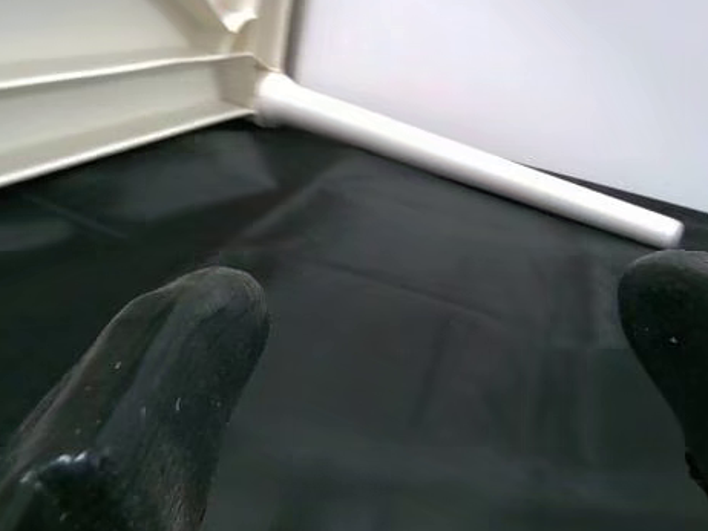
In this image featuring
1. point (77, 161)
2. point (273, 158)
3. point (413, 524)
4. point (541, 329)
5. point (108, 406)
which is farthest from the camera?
point (273, 158)

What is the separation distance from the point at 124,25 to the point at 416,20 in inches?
10.69

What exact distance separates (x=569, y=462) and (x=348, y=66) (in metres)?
0.46

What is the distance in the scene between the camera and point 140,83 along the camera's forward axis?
40.9cm

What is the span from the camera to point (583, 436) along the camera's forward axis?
22.1 centimetres

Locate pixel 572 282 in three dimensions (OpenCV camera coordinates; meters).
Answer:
(0.126, 0.009, 0.355)

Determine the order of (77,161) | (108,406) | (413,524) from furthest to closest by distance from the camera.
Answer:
(77,161) → (413,524) → (108,406)

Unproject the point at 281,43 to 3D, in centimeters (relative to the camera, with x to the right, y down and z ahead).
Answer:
(-6.7, -20.4, 56.1)

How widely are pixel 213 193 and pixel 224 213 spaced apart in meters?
0.03

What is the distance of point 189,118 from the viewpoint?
0.47 m

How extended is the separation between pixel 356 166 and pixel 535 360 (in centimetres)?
25.5

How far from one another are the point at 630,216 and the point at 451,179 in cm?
14.3

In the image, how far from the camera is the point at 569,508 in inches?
7.44

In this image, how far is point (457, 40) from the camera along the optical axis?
0.55m

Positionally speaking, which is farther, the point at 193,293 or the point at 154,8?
the point at 154,8

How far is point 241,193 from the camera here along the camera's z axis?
37.7 cm

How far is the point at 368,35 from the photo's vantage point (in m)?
0.57

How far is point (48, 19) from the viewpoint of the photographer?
326 mm

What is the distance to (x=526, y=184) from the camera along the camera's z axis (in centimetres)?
48.9

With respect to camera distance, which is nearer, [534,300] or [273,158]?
[534,300]

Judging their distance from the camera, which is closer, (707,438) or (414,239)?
(707,438)

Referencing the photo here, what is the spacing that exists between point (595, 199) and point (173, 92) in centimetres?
32.8

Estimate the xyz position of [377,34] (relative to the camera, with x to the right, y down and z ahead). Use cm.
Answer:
(2.2, -21.8, 56.8)
